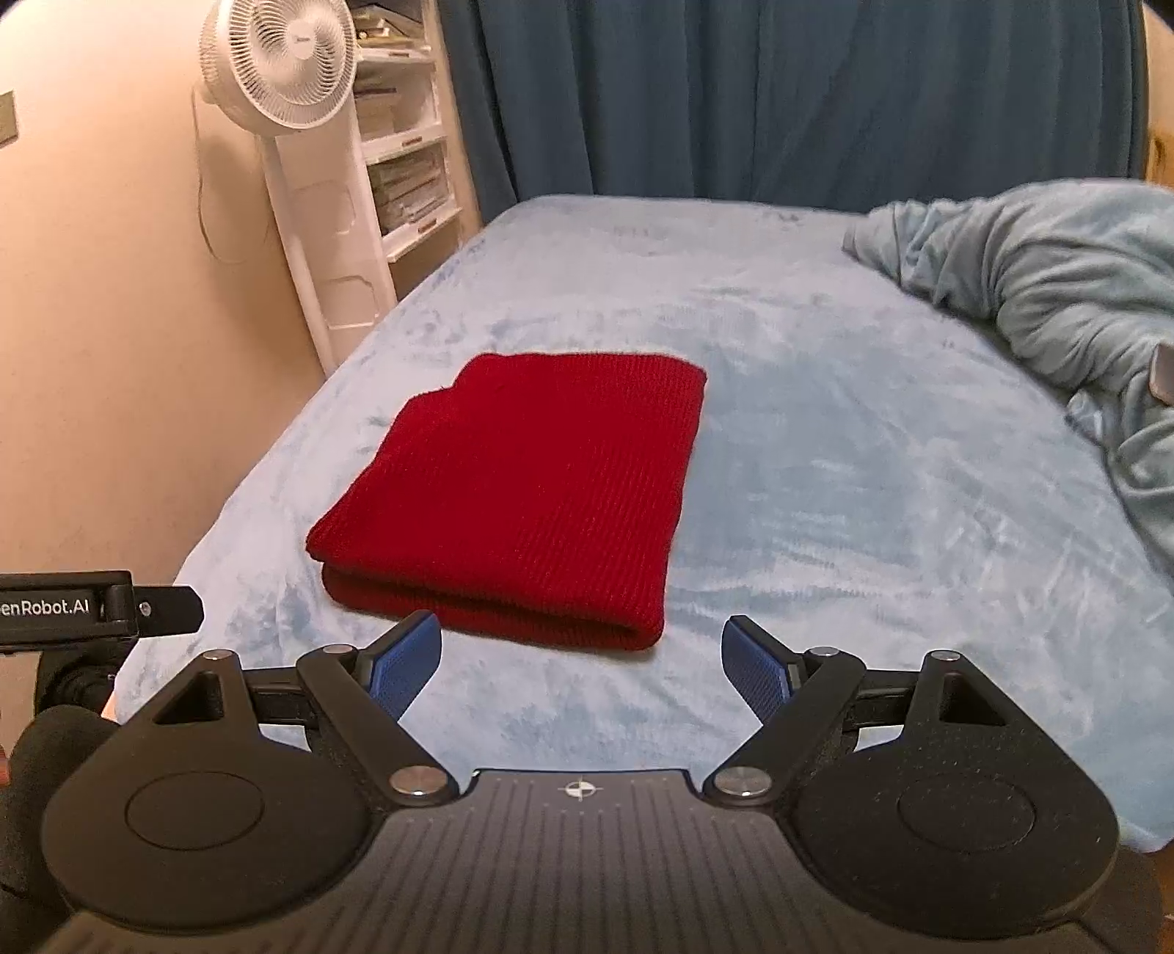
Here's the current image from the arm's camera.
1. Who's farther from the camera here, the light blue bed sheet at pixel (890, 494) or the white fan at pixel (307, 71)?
the white fan
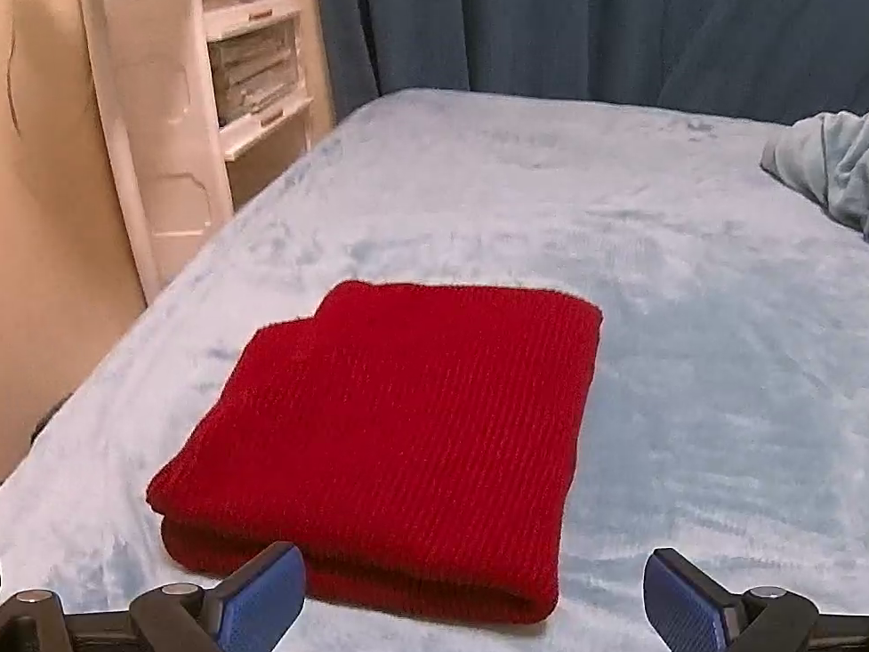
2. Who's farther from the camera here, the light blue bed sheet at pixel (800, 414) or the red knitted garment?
the light blue bed sheet
